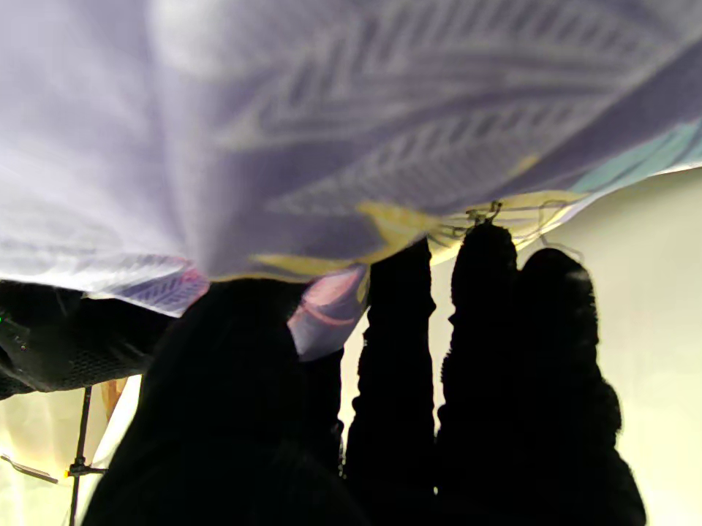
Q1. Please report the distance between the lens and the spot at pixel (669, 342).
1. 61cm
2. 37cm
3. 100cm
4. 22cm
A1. 2

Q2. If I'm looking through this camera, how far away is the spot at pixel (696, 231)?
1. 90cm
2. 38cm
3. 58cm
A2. 2

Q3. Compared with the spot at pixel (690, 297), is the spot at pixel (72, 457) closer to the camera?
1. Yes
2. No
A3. 2

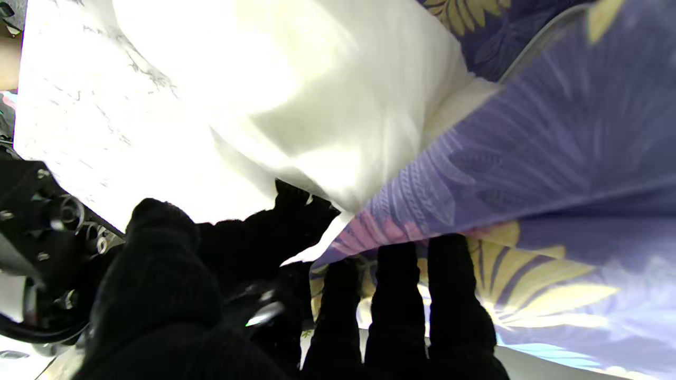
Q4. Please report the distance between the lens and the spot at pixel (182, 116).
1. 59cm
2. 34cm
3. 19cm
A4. 2

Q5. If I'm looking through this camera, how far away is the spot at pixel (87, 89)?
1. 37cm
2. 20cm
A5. 1

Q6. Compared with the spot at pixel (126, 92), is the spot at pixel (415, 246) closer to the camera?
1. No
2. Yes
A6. 2

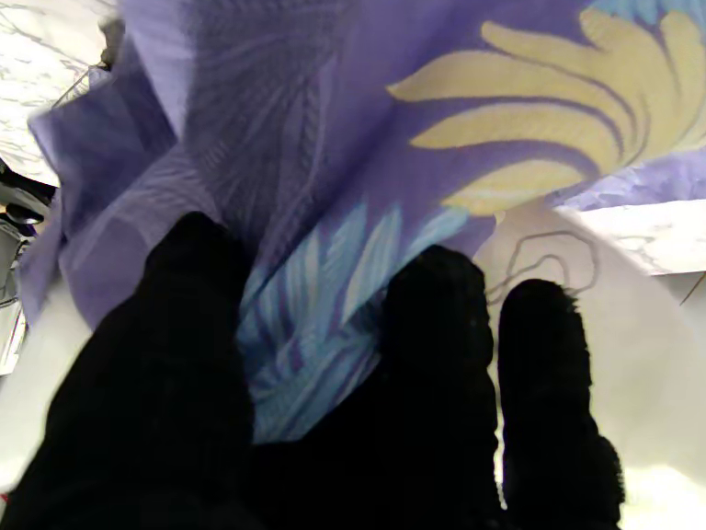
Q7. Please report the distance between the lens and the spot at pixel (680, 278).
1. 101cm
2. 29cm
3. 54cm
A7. 3

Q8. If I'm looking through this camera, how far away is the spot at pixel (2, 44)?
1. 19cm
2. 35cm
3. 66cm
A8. 2

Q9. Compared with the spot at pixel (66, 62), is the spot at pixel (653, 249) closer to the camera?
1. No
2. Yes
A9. 1

